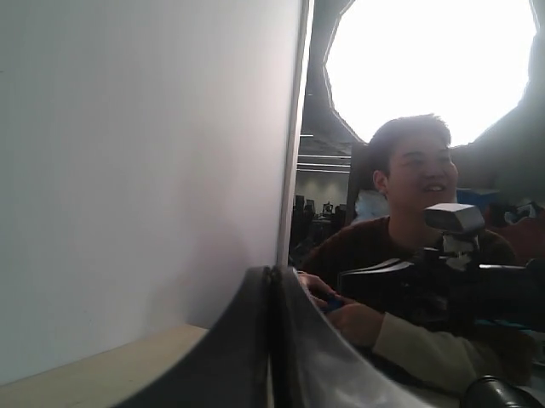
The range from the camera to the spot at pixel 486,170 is 317.6 centimeters.
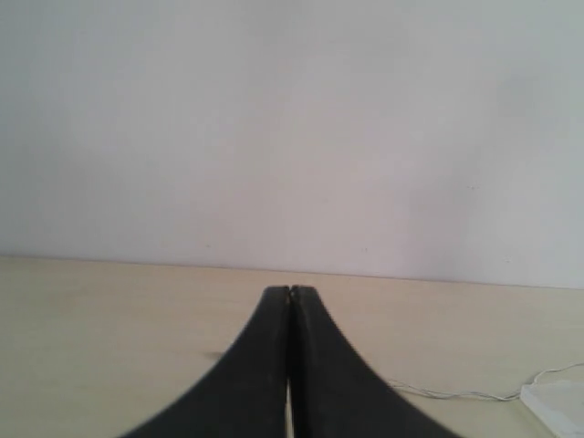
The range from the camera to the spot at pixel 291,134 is 64.0 centimeters.
